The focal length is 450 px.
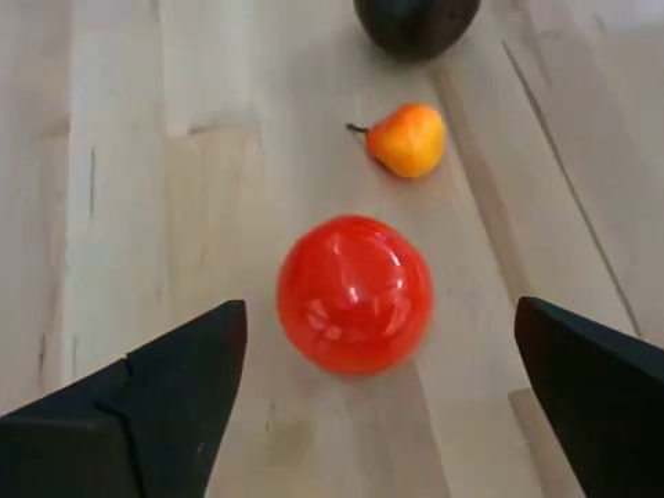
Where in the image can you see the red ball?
(353, 293)

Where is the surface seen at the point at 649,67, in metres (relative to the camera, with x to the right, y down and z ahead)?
(0.165, -0.094, 0.223)

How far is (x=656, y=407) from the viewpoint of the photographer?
6.4 centimetres

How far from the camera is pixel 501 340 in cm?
17.5

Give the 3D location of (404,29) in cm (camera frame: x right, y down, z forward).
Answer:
(3.3, -9.8, 19.9)

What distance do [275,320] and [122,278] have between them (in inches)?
2.69

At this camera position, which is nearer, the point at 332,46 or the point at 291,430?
the point at 291,430

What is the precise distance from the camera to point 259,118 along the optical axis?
22.1 centimetres

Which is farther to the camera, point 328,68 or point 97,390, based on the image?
point 328,68

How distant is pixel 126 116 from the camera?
224mm

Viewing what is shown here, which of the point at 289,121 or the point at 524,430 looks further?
the point at 289,121

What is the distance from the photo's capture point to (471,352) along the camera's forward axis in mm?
174

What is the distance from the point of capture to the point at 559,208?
0.20 m

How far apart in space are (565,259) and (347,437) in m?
0.12

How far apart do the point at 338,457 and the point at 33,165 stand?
191 mm

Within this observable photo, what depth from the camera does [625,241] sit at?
0.616 feet

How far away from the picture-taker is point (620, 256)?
0.607ft

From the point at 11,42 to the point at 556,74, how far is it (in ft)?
0.95

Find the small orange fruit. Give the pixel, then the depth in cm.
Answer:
(404, 141), 18.4 cm
